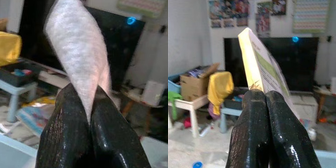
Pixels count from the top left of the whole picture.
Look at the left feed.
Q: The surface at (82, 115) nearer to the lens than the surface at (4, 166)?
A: Yep.
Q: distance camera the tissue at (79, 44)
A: 7.5 cm.
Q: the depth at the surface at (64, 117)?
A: 6.2 cm.
